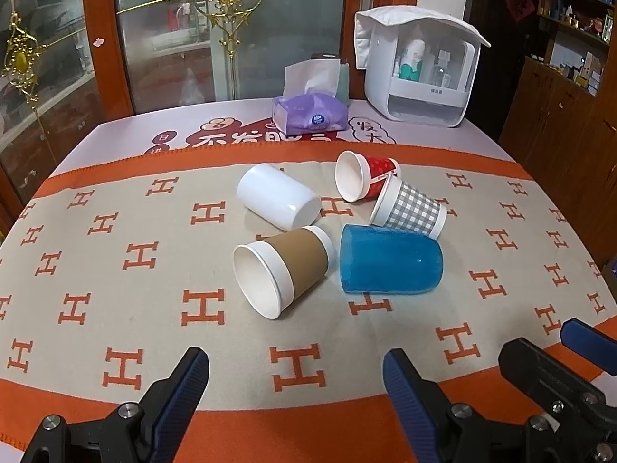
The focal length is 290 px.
Input: Which horizontal direction does the blue cup @ x=382, y=261 take toward the white plastic cup @ x=269, y=192 in this image, right or left?
Output: left
Input: Does the blue cup @ x=382, y=261 measure less than 4.4 cm in width? (yes/no)
Output: no
Input: If a person carried the purple tissue pack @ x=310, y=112 to the blue cup @ x=382, y=261, would they be moving it farther from the camera or closer to the camera?
Output: closer
Input: As seen in the frame, should the purple tissue pack be carried up or down to reach the white plastic cup @ x=269, y=192?
Output: down
Input: Moving the white plastic cup @ x=269, y=192 so it sits at the purple tissue pack: farther from the camera, or closer to the camera?
Output: farther
